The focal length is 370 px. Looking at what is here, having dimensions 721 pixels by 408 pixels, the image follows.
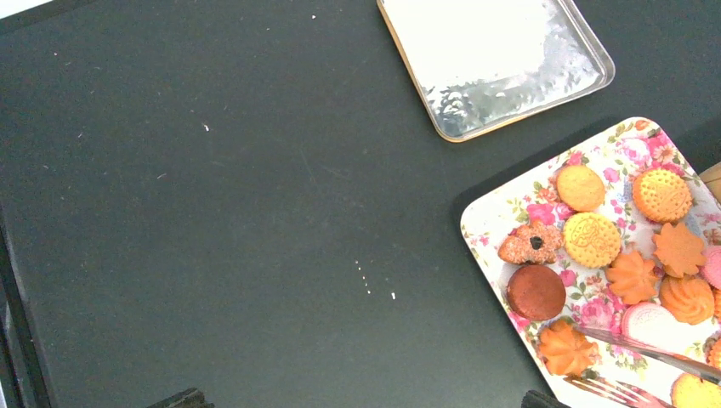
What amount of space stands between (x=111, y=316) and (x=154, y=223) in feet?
0.267

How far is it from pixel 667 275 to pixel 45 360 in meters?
0.514

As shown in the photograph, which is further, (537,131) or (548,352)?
(537,131)

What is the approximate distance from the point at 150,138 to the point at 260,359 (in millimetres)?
219

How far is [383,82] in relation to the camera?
1.159 ft

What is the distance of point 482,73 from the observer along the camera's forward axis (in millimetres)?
353

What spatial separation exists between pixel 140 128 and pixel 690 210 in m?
0.502

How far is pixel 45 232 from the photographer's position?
1.034 ft

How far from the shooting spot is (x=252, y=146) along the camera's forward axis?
336 millimetres

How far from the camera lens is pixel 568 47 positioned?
0.360 meters

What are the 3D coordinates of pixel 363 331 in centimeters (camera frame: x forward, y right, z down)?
(30.1, 0.0, 10.1)

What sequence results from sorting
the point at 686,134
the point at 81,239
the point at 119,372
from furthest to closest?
the point at 686,134 > the point at 81,239 > the point at 119,372

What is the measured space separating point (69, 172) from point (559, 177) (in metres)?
0.436

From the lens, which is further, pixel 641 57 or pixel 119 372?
pixel 641 57

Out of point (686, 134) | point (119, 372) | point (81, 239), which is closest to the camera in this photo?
point (119, 372)

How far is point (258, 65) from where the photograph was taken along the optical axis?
355mm

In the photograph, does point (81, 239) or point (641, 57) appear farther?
point (641, 57)

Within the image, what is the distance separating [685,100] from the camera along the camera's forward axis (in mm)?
355

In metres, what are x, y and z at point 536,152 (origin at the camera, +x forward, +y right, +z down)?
(0.340, 0.159, -0.050)

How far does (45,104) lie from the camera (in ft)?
1.123

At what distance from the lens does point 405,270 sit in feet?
1.027

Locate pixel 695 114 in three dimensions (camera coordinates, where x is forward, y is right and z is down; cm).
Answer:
(35.2, 31.9, -8.9)

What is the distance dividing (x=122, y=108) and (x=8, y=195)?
12.2 cm
